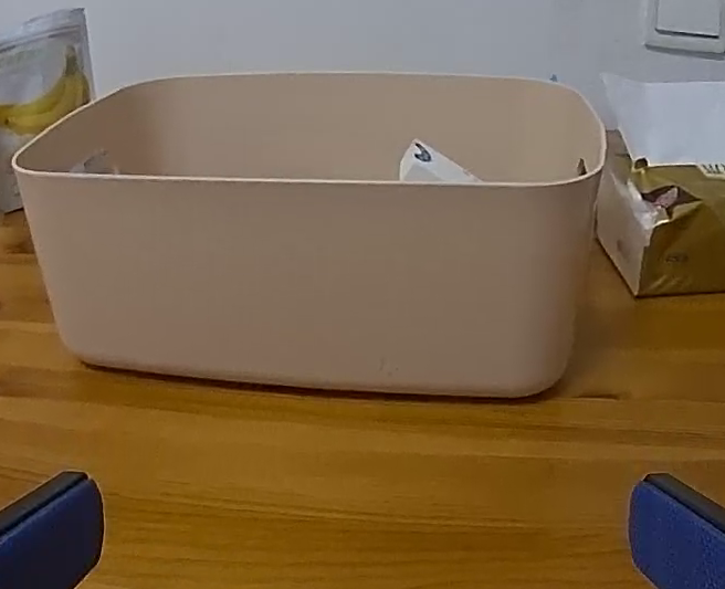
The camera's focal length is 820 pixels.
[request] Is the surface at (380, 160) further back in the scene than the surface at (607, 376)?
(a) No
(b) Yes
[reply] (b)
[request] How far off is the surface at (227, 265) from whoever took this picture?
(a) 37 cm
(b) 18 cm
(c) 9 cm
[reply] (a)
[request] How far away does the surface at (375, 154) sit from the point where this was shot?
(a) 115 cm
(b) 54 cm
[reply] (b)
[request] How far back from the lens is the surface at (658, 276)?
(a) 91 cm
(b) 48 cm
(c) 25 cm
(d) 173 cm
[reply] (b)
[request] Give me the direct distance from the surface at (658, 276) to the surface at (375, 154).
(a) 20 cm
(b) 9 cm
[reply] (a)
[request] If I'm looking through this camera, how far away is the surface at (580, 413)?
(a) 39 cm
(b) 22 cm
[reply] (a)
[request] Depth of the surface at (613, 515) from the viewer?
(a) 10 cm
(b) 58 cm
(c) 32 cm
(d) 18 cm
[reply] (c)
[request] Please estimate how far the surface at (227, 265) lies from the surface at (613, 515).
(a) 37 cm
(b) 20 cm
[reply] (b)
